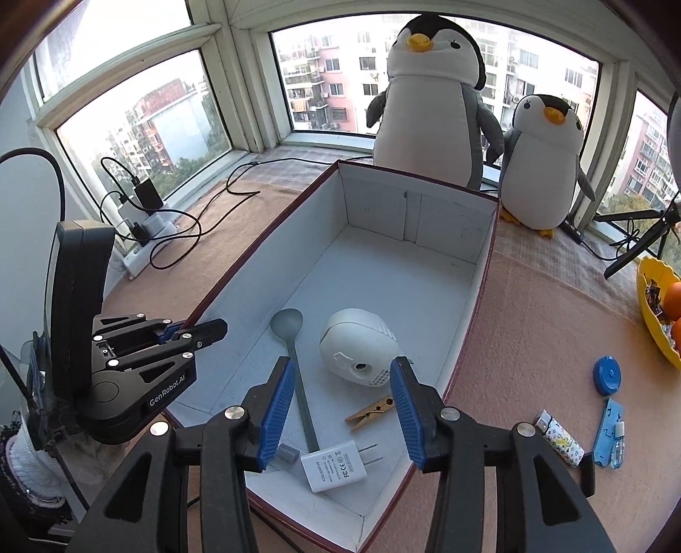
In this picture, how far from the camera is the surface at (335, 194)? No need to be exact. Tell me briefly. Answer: The z-distance from the camera to the surface at (335, 194) is 30 cm.
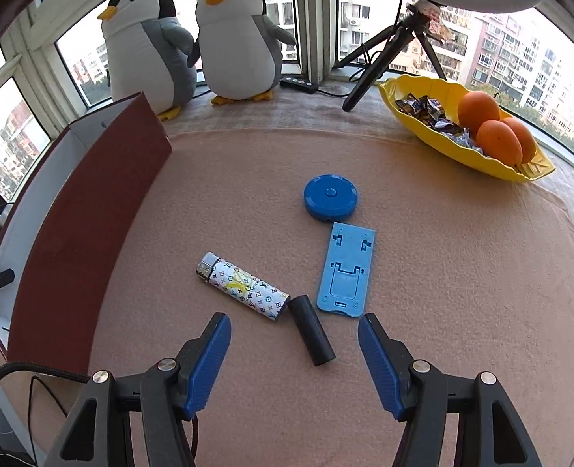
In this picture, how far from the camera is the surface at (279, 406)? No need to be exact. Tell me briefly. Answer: The z-distance from the camera to the surface at (279, 406) is 14 cm.
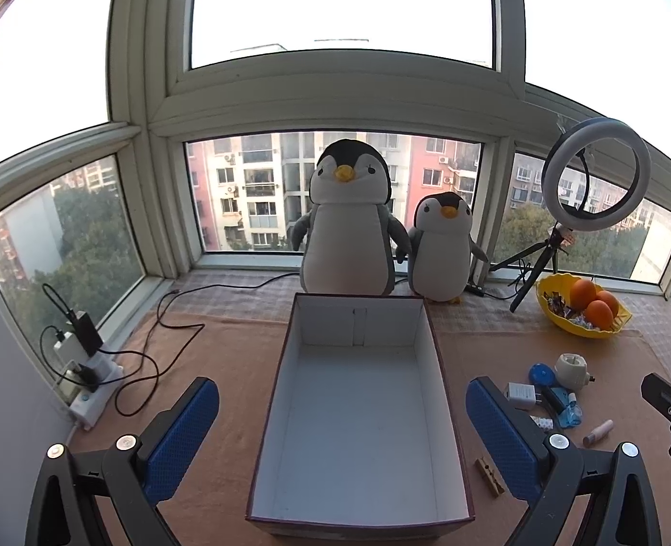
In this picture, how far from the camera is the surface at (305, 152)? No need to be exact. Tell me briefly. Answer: The z-distance from the camera to the surface at (305, 152) is 57 cm.
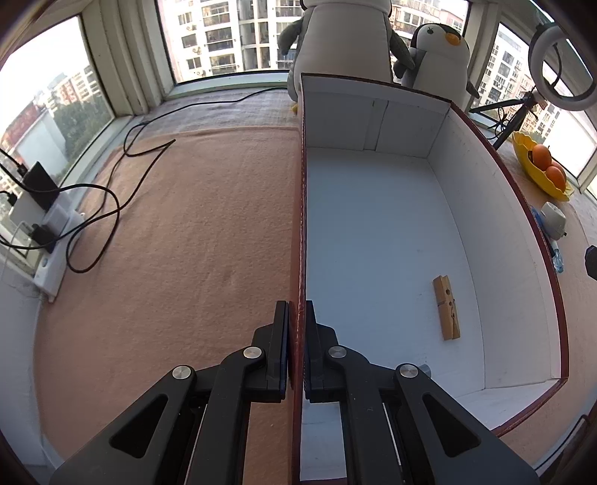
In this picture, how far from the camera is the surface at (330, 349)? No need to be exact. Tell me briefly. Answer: The z-distance from the camera to the surface at (330, 349) is 8 cm.
